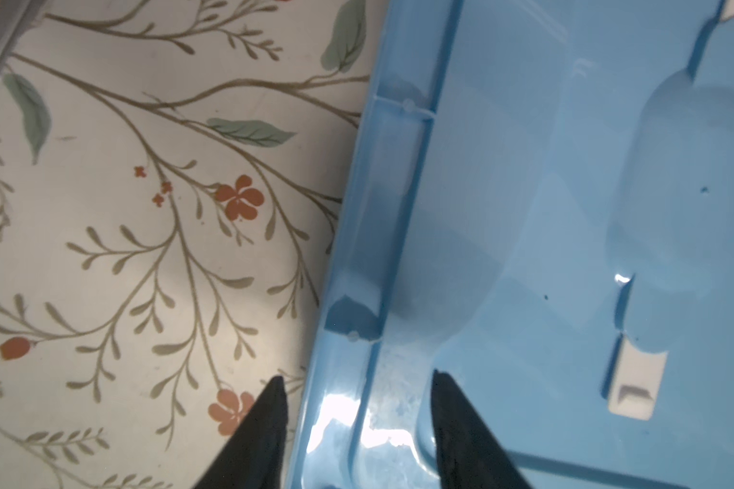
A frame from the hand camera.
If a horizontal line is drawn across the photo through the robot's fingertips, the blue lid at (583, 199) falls above it.
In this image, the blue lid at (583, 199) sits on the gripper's right.
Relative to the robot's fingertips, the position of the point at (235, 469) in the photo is lower.
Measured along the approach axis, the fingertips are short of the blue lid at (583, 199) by 4.2 cm.
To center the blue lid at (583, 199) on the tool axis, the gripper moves 8.2 cm right and 3.9 cm up.
